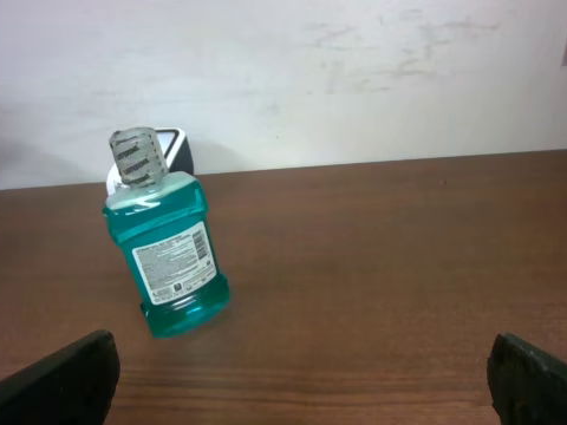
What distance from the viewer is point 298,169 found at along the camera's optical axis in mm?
627

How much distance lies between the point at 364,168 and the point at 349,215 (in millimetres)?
146

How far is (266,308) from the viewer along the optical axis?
355mm

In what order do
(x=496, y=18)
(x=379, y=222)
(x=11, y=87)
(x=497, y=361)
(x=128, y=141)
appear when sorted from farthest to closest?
1. (x=11, y=87)
2. (x=496, y=18)
3. (x=379, y=222)
4. (x=128, y=141)
5. (x=497, y=361)

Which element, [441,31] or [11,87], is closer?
[441,31]

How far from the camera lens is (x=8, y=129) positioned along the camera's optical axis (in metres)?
0.653

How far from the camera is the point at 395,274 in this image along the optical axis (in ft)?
1.217

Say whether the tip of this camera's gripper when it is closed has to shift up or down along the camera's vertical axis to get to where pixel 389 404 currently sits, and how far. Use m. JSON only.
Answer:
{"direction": "down", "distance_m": 0.096}

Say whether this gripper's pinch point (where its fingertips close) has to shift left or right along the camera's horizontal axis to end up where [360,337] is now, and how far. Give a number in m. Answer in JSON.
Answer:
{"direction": "right", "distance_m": 0.059}

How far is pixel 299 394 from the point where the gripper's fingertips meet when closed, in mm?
203

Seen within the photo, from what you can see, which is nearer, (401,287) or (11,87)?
(401,287)

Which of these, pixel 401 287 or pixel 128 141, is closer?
pixel 128 141

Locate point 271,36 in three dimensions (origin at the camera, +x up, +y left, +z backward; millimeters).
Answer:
(248, 17, -538)

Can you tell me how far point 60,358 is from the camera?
78 mm

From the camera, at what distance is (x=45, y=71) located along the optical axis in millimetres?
597

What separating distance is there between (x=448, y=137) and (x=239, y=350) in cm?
45.9

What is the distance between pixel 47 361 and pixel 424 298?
317mm

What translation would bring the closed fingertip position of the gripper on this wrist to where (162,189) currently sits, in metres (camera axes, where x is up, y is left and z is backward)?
(0.051, 0.092, -0.188)

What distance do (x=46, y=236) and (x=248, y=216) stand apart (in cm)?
27.9

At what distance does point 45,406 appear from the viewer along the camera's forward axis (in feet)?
0.236

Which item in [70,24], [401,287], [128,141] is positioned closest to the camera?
[128,141]

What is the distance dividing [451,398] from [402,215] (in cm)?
24.8

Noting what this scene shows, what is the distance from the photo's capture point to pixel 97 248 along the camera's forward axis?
0.488 meters

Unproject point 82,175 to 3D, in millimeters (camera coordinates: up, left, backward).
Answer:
(65, 351, -684)

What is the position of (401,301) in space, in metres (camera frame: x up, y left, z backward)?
(-0.080, -0.106, -0.339)

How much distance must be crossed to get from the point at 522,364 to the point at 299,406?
21.6 centimetres

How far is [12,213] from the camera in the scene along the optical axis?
615 millimetres
